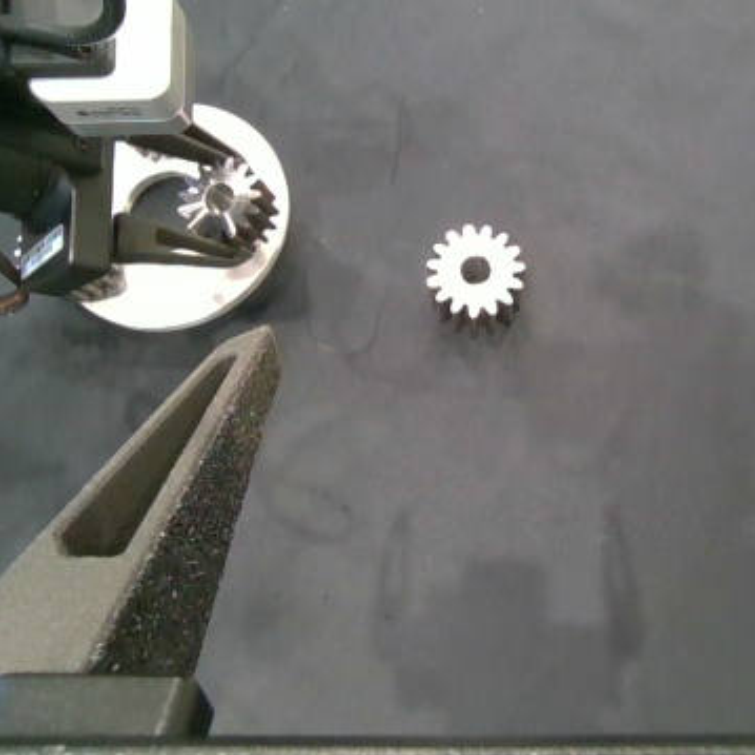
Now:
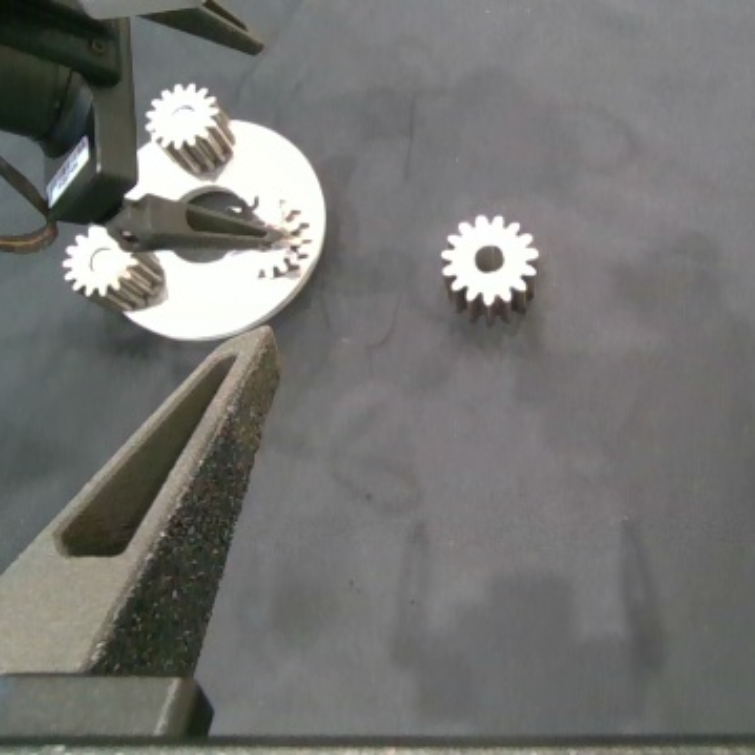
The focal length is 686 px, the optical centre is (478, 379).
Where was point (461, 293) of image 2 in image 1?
[446, 304]
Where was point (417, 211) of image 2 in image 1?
[403, 215]
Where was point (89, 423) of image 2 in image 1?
[58, 424]
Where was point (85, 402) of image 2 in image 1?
[54, 402]
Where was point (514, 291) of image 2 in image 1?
[500, 304]
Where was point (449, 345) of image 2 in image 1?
[432, 355]
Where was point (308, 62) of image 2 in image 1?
[294, 55]
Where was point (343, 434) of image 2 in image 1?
[322, 442]
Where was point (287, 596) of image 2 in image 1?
[260, 607]
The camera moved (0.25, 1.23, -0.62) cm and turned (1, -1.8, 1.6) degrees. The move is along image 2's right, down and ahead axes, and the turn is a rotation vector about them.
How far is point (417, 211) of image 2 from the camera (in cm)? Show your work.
Match in image 1: (403, 215)
Lens distortion: small
Without the rotation = (403, 215) rotated by (-1, 1.8, -1.6) degrees = (421, 230)
Shift in y = 230 - 211 = 19 px
Pixels from centre = 230 - 379 = -149 px
Depth = (focal length · move down - pixels from centre · move ahead) / shift = (686 · 1.23 - (-149) · (-0.62)) / 19 = (843.78 - 92.38) / 19 = 751.4 / 19 = 39.5 cm
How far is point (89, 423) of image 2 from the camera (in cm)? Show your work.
Match in image 1: (58, 424)
Lens distortion: small
Without the rotation = (58, 424) rotated by (-1, 1.8, -1.6) degrees = (88, 446)
Shift in y = 446 - 423 = 23 px
Pixels from centre = 446 - 379 = 67 px
Depth = (focal length · move down - pixels from centre · move ahead) / shift = (686 · 1.23 - 67 · (-0.62)) / 23 = (843.78 - (-41.54)) / 23 = 885.32 / 23 = 38.5 cm
